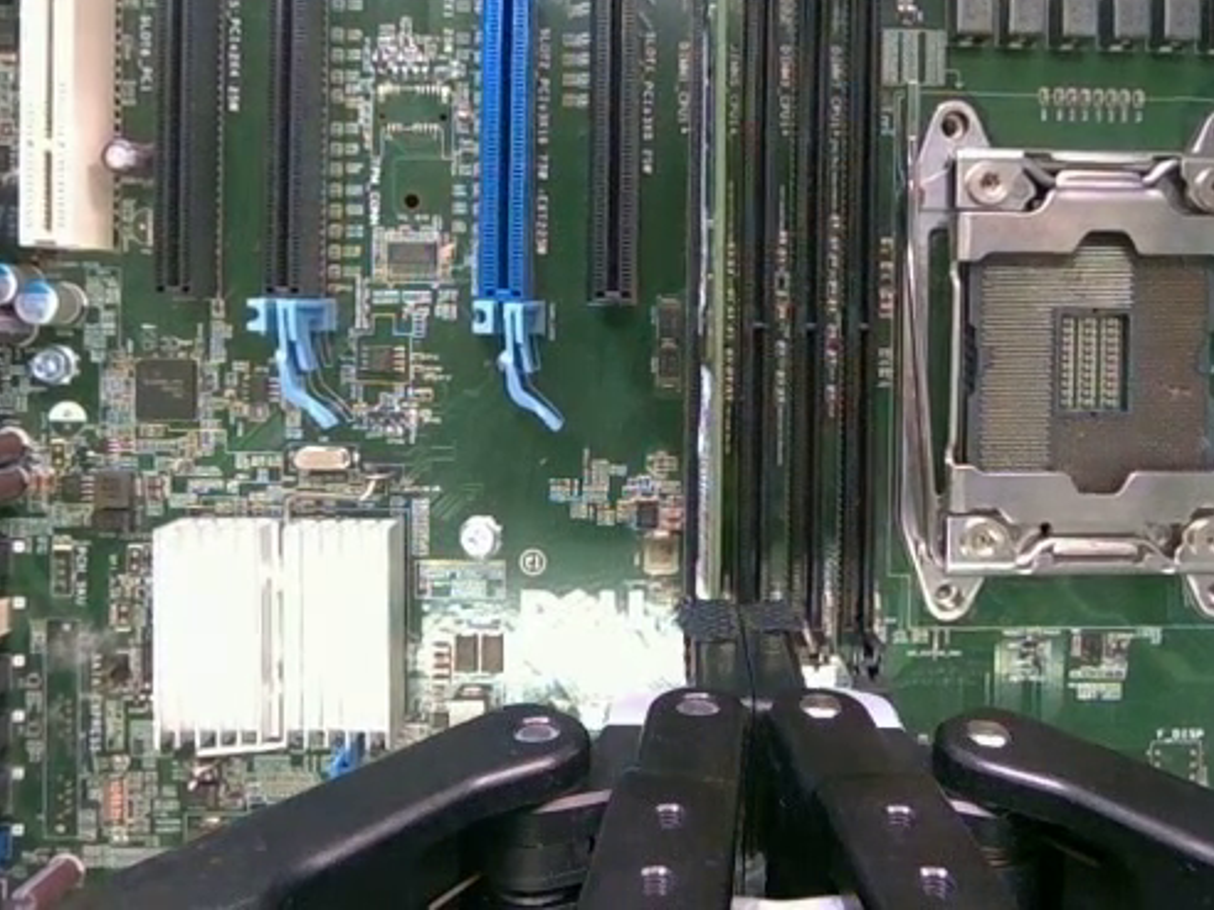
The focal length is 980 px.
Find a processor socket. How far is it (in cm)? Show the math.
Pixel: (1094, 363)
Edge pixels: (1104, 154), (1104, 573)
Size in the image = 573 - 154 = 419 px
True size ≈ 8.4 cm
Depth = focal length * true size / size in the image = 980 * 8.4 / 419 = 19.6 cm
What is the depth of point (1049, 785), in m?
0.092
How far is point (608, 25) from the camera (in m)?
0.190
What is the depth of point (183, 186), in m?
0.183
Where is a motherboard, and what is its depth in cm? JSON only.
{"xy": [529, 541], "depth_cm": 19.3}
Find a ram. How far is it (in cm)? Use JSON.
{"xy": [706, 245], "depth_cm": 19.1}
